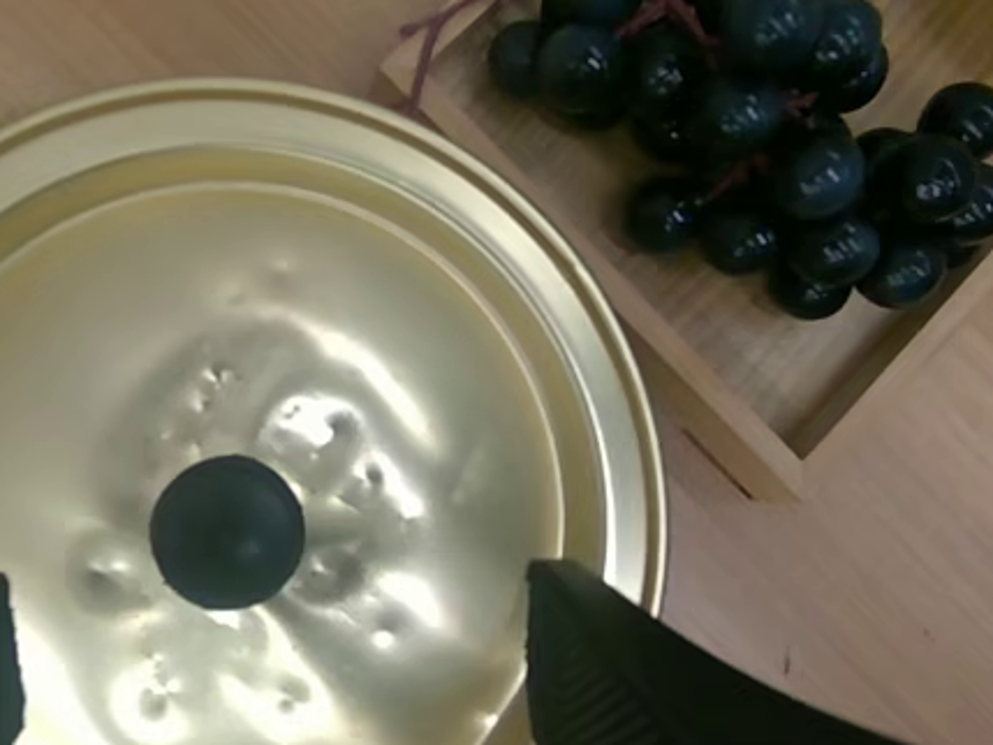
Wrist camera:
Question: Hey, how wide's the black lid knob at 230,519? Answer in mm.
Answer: ~25 millimetres

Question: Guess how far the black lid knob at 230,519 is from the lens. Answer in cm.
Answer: ~14.2 centimetres

